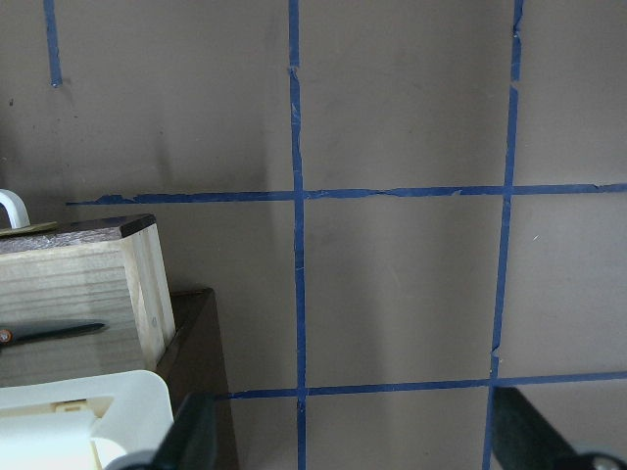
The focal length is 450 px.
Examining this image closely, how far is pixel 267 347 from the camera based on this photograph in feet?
1.754

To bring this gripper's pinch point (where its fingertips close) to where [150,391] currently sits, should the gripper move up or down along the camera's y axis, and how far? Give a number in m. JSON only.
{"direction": "down", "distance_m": 0.043}

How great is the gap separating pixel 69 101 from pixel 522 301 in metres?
0.554

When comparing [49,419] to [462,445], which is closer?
[49,419]

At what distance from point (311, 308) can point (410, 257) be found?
0.131m

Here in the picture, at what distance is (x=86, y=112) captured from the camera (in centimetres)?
46.9

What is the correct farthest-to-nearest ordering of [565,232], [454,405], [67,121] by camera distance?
[454,405] → [565,232] → [67,121]

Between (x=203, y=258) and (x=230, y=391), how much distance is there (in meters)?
0.166

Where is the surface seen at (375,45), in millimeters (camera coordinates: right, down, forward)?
(59, -196, 475)

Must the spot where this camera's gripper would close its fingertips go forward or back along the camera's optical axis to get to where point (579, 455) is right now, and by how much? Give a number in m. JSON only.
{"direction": "back", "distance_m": 0.049}

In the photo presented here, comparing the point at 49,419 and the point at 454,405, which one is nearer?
the point at 49,419

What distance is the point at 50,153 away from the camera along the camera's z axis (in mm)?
475

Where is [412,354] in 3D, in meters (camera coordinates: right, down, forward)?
(0.114, 0.149, 0.549)

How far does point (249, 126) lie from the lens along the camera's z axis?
48.3 cm

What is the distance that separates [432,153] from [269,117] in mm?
182

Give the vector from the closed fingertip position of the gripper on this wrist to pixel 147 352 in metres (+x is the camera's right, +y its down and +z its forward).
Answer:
(-0.142, 0.033, 0.187)

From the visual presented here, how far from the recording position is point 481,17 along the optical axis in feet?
1.562

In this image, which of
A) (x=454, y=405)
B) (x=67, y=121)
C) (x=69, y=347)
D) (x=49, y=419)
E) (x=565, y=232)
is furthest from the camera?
(x=454, y=405)

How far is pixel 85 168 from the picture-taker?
1.576 feet

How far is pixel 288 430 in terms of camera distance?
55.8cm

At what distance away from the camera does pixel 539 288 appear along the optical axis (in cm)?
54.3

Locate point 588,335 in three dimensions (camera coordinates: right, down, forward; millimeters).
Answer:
(334, 128, 560)

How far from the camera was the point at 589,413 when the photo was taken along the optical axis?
1.911 feet

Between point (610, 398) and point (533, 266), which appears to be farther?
point (610, 398)

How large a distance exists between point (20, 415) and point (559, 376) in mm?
572

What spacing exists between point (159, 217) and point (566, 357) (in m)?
0.519

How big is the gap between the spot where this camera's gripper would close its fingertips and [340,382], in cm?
40.9
